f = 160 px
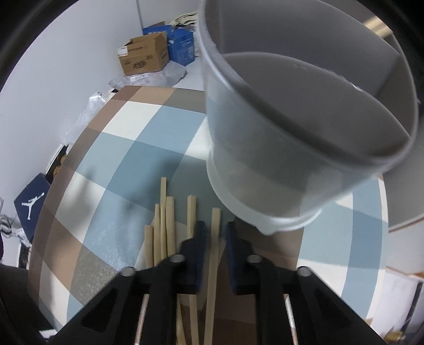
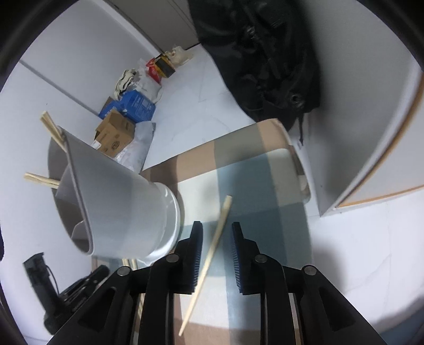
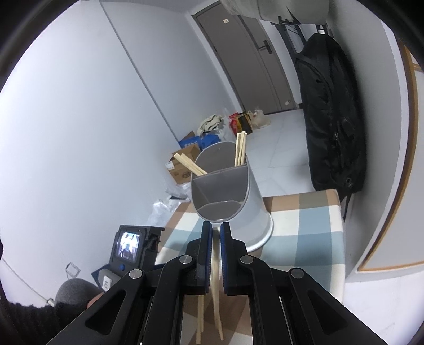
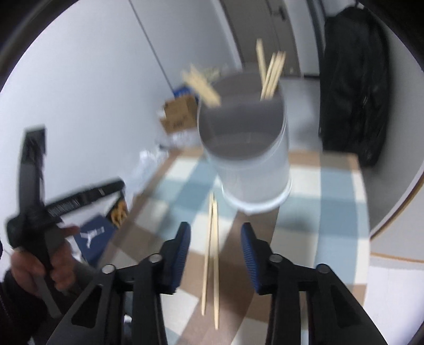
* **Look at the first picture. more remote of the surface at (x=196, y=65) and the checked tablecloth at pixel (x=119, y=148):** the surface at (x=196, y=65)
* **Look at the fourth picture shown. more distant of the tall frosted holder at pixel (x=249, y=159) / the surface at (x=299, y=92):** the surface at (x=299, y=92)
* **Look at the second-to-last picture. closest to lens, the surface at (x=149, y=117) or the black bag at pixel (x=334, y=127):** the black bag at pixel (x=334, y=127)
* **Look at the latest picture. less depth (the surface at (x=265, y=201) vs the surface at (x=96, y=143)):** the surface at (x=265, y=201)
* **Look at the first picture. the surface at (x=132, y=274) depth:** 2.4 in
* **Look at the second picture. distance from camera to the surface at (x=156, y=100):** 49.1 in
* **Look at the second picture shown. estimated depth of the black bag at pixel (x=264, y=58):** 5.8 in
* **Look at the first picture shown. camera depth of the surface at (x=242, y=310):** 3.6 in
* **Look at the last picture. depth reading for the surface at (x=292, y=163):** 10.6 in
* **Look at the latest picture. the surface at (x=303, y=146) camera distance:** 33.4 in
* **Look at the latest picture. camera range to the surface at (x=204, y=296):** 6.6 in
